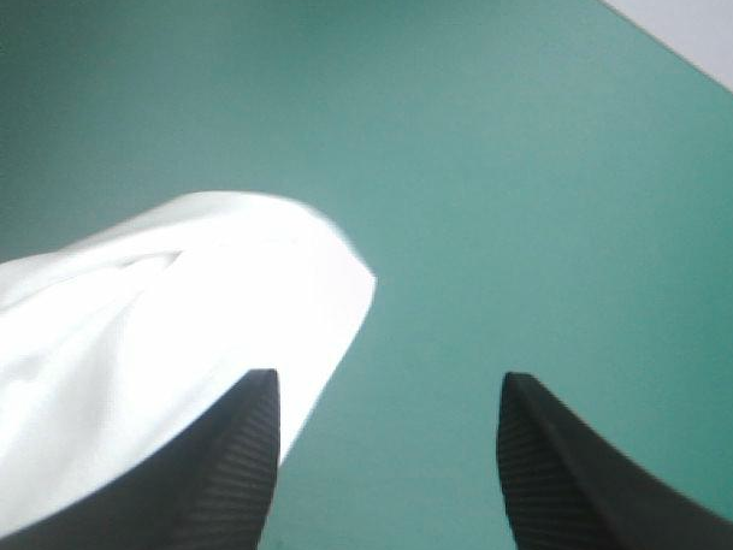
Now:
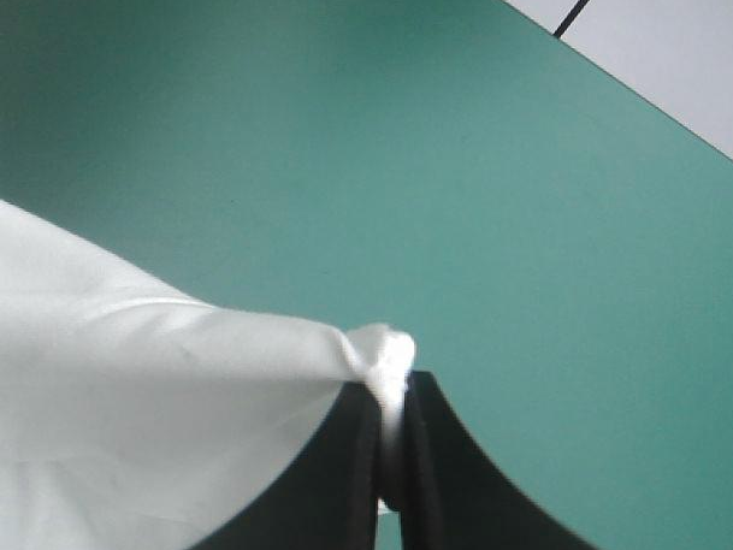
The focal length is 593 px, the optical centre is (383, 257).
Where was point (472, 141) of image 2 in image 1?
[478, 118]
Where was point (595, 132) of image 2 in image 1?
[611, 96]
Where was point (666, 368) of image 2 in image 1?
[710, 362]
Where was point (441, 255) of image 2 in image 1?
[456, 262]
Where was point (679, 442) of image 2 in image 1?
[731, 444]
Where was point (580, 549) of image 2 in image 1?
on the gripper
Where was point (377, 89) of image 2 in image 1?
[361, 63]
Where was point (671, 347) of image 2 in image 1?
[713, 337]
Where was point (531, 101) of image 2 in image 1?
[538, 64]
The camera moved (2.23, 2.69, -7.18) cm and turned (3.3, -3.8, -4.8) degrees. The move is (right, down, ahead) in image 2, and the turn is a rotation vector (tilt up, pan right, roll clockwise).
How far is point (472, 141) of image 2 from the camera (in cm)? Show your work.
Same point in image 1: (478, 118)
Lens distortion: small
Without the rotation = (478, 118) rotated by (-3.3, 3.8, 4.8) degrees = (527, 162)
Shift in x = 527 - 472 = 55 px
Pixels from centre = 527 - 383 = 144 px
Depth = (focal length · move right - pixels from centre · move ahead) / shift = (593 · 2.23 - 144 · (-7.18)) / 55 = (1322.39 - (-1033.92)) / 55 = 2356.31 / 55 = 42.8 cm
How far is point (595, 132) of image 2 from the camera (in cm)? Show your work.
Same point in image 1: (611, 96)
Lens distortion: small
Without the rotation = (611, 96) rotated by (-3.3, 3.8, 4.8) degrees = (666, 150)
Shift in x = 666 - 595 = 71 px
Pixels from centre = 666 - 383 = 283 px
Depth = (focal length · move right - pixels from centre · move ahead) / shift = (593 · 2.23 - 283 · (-7.18)) / 71 = (1322.39 - (-2031.94)) / 71 = 3354.33 / 71 = 47.2 cm
